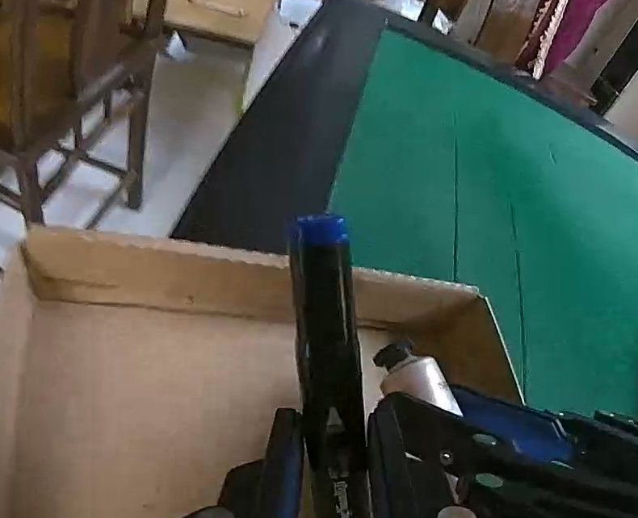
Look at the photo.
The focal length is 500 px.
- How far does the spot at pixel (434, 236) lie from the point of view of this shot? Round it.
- ~30 cm
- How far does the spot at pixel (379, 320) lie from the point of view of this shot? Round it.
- ~22 cm
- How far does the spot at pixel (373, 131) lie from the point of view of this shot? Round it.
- ~36 cm
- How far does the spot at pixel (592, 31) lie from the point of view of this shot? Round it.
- ~182 cm
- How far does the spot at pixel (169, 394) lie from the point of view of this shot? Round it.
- ~18 cm
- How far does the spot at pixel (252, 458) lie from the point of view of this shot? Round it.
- ~17 cm
